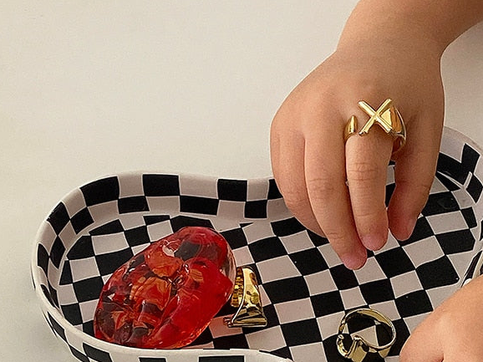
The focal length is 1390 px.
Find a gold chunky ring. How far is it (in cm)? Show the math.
Pixel: (380, 119)
Opposite edges: (348, 119), (405, 127)
Size in pixels = √((405 − 348)² + (127 − 119)²) = 58 px
Physical size ≈ 2.1 cm
Depth = focal length × physical size ÷ size in pixels = 1390 × 2.1 ÷ 58 = 50.3 cm
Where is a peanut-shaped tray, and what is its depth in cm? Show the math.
Pixel: (286, 302)
Opposite edges: (38, 242), (413, 328)
Size in pixels = √((413 − 38)² + (328 − 242)²) = 385 px
Physical size ≈ 14.0 cm
Depth = focal length × physical size ÷ size in pixels = 1390 × 14.0 ÷ 385 = 50.5 cm
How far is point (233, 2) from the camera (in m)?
0.629
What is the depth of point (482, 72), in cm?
58.3
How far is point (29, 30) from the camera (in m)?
0.618
